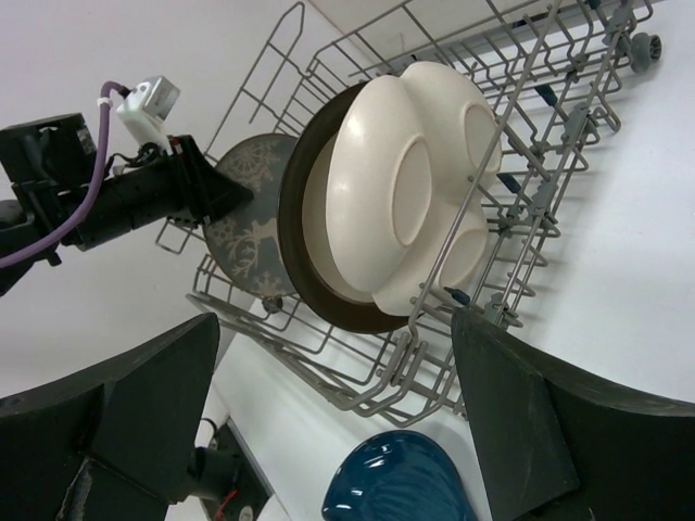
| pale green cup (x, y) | No pale green cup in view. |
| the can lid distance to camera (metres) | No can lid in view. |
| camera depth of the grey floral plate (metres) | 0.518 |
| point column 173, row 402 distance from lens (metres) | 0.110 |
